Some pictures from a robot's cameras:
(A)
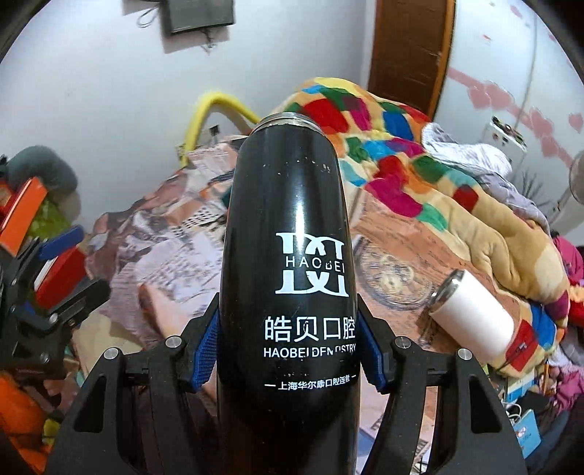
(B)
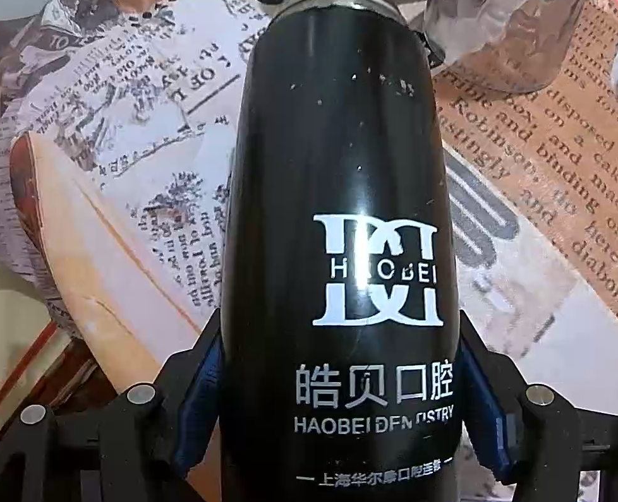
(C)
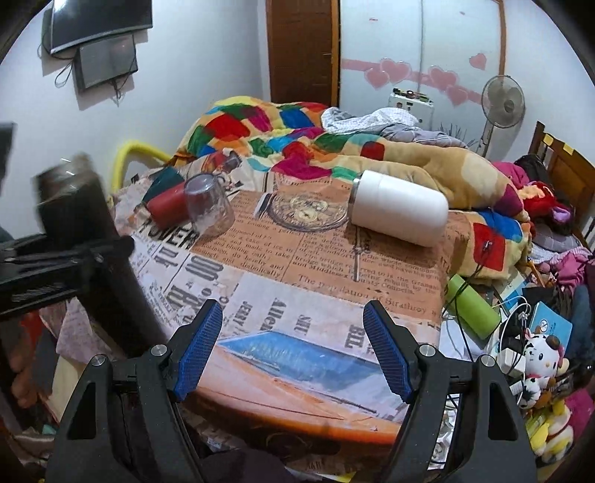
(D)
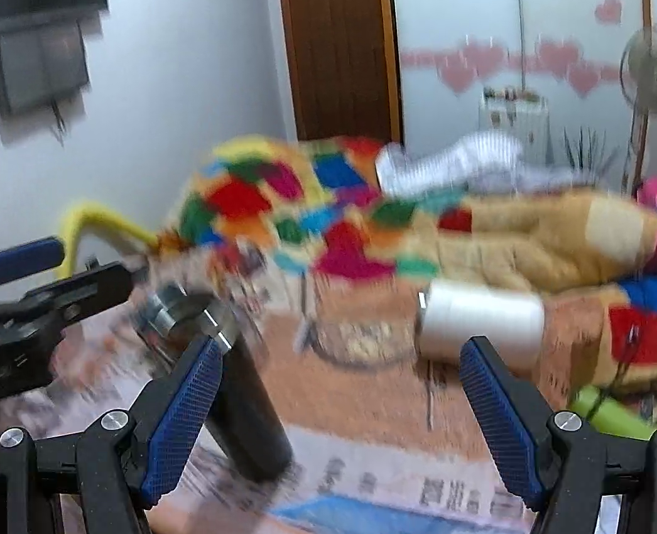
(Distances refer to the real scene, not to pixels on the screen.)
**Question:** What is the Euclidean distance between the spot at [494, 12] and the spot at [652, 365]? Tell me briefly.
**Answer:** ~196.5 cm

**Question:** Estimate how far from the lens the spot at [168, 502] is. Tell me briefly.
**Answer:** Somewhere near 32.4 cm.

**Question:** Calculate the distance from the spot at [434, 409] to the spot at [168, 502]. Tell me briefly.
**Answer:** Somewhere around 30.0 cm.

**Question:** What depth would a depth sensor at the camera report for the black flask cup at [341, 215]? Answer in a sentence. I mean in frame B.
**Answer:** That's 8.2 cm.

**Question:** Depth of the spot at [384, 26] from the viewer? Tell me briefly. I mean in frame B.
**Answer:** 10.2 cm, roughly.

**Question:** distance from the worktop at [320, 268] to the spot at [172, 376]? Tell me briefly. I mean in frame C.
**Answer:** 25.1 cm or so.

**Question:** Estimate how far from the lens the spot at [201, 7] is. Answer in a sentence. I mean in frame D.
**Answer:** The camera is 183.4 cm from the spot at [201, 7].

